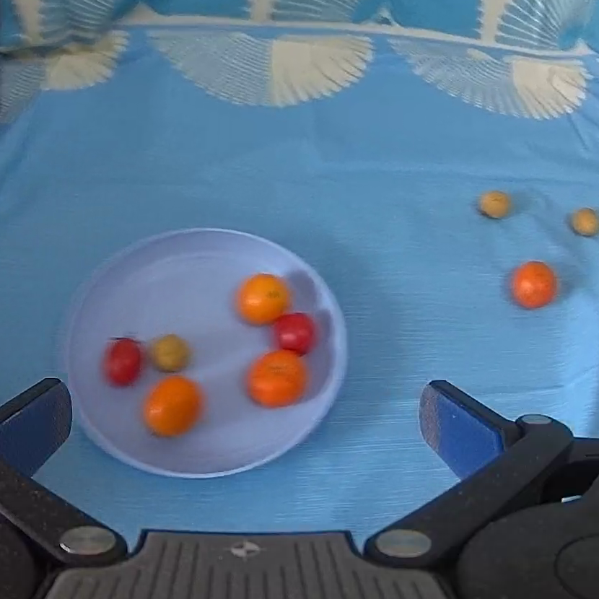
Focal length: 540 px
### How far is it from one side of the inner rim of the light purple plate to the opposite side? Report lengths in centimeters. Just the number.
18.5

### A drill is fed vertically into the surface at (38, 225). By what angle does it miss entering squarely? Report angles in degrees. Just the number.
0

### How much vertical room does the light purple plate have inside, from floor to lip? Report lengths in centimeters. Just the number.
1.9

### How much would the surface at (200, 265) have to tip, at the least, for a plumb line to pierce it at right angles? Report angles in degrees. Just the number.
14

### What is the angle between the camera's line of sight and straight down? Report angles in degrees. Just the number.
31

